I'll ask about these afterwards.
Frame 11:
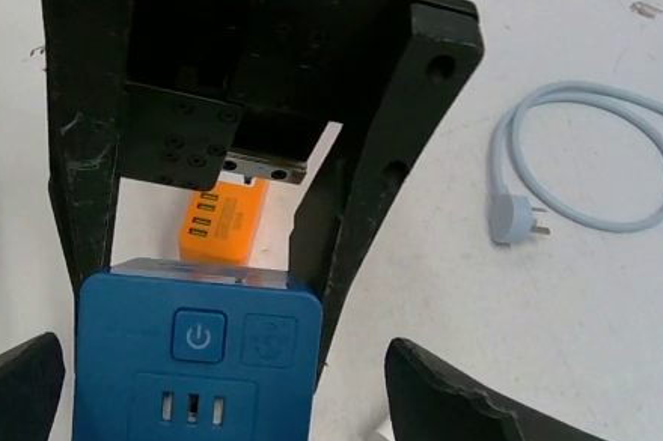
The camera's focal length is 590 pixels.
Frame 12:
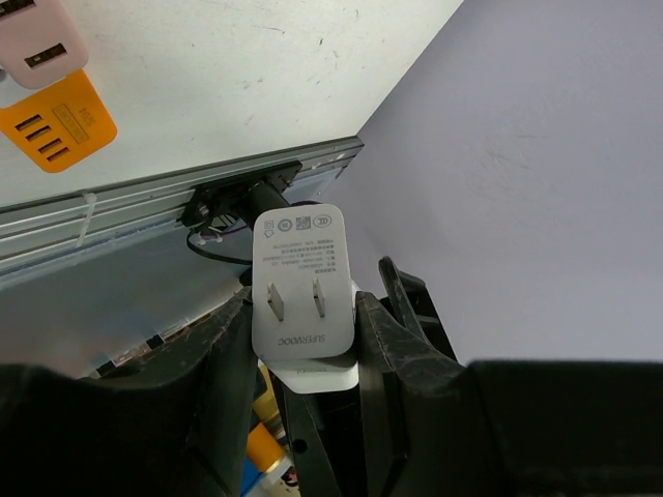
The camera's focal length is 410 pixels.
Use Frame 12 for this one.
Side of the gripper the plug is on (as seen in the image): left
